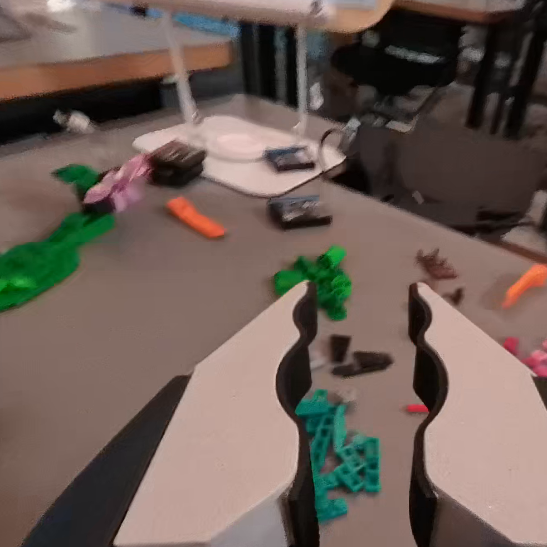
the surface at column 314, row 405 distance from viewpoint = 26.0 cm
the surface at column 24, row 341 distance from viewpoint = 33.2 cm
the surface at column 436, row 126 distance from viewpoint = 55.2 cm
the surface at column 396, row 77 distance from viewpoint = 225.4 cm
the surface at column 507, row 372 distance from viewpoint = 8.5 cm
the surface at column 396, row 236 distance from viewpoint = 44.0 cm
